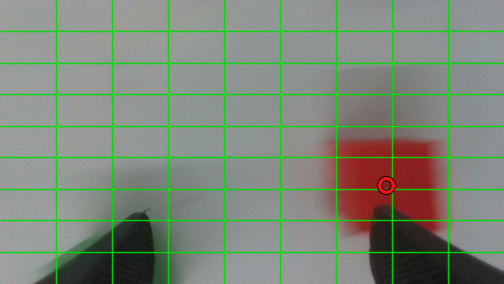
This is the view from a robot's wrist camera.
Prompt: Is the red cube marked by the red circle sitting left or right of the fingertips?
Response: Right.

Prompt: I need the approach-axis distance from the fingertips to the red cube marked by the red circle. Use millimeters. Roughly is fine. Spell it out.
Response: Sixty-four millimetres.

